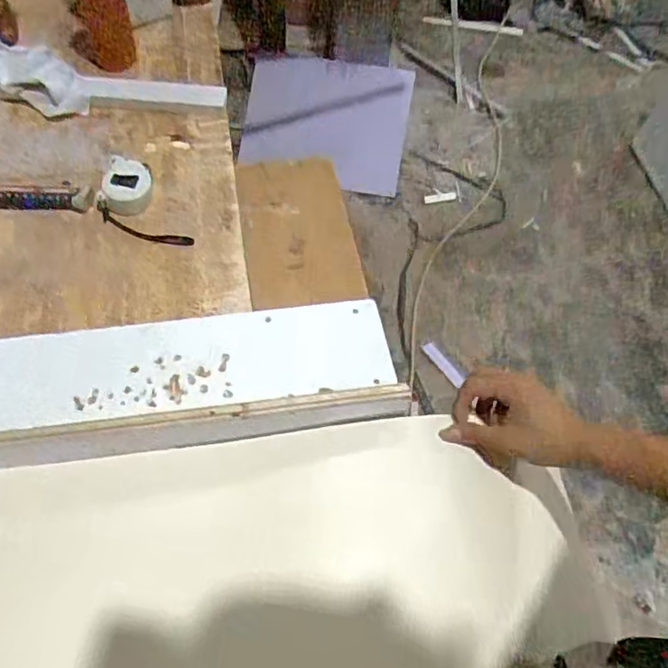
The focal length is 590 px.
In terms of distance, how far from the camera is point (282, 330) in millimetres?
656

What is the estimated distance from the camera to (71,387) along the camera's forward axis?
586mm

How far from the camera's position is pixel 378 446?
1.992ft

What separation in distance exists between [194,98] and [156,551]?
0.62 metres

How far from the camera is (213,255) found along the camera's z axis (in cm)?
71.9

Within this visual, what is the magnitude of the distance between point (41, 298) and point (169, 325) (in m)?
0.16

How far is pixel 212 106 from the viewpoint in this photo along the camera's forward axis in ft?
2.76

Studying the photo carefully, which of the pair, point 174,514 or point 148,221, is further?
point 148,221

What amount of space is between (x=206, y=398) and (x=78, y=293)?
0.21 metres

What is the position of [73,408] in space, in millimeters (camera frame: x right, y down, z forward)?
(-264, 76, 579)

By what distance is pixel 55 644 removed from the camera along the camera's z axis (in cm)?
49.6

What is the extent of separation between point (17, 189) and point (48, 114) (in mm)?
167

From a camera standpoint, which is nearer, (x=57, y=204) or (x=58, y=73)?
(x=57, y=204)

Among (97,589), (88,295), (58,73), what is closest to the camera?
(97,589)

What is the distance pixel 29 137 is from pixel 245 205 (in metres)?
0.34

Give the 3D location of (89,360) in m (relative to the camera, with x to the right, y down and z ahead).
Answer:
(-0.258, 0.028, 0.603)

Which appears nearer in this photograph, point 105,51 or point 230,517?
point 230,517

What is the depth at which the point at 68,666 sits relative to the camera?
49.2cm

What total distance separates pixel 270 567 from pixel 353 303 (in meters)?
0.29

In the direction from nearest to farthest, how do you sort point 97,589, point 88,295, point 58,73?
point 97,589, point 88,295, point 58,73

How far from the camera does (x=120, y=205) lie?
0.72 metres

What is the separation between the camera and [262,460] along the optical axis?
0.59m

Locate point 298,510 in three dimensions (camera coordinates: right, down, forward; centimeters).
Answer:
(-3.7, 17.8, 59.7)
